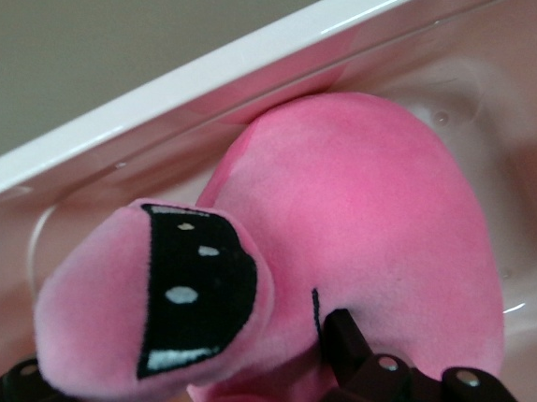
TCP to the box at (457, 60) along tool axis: 8.5 centimeters
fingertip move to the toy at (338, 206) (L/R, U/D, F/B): 4.9 centimeters to the right / 5.1 centimeters up / 1.3 centimeters back
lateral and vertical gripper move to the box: 15.2 centimeters to the right / 12.8 centimeters up
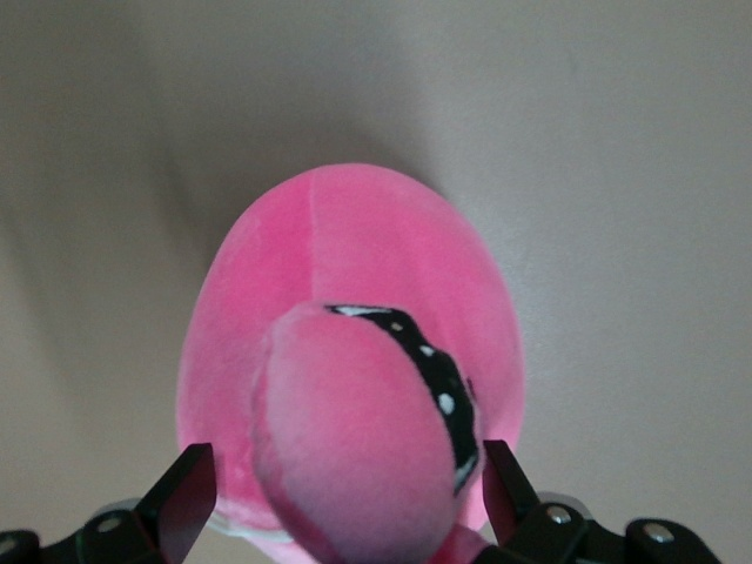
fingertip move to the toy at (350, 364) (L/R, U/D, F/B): 0.2 centimeters to the right / 4.0 centimeters up / 2.8 centimeters back
